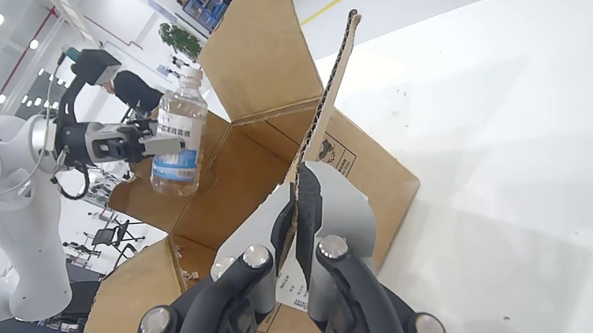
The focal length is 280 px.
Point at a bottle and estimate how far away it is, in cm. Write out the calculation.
Location: (183, 109)
Endpoints: (173, 194), (187, 66)
Size in the image = sqrt((187 - 173)**2 + (194 - 66)**2) = 129 px
Physical size ~ 17.2 cm
Depth = focal length * physical size / size in the image = 280 * 17.2 / 129 = 37.3 cm
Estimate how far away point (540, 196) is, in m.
0.215
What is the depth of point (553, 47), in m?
0.255
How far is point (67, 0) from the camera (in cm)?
552.8
